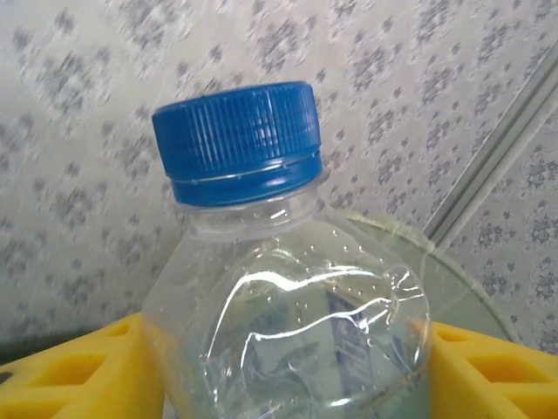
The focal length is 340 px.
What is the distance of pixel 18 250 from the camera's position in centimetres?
35.3

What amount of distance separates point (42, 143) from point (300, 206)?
307 mm

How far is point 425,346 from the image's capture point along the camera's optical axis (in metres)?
0.076

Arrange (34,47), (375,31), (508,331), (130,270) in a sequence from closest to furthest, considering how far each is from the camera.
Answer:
1. (34,47)
2. (508,331)
3. (375,31)
4. (130,270)

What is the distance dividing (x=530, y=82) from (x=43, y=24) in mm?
604

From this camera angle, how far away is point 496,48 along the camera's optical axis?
0.441 m

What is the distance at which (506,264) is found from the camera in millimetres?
573

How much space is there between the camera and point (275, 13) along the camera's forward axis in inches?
12.05

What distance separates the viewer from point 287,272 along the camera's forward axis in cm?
8.0

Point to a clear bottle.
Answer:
[288, 332]

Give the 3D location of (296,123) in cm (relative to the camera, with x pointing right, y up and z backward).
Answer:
(0.3, 2.0, -7.8)

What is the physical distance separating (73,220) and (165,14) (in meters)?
0.226

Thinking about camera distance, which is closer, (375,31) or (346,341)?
(346,341)

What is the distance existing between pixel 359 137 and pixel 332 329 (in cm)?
39.9

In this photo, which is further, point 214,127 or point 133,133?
point 133,133

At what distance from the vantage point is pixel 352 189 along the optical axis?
507 millimetres

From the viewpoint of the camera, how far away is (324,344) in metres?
0.074

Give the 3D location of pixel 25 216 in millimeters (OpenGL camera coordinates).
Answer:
(-253, -6, -332)
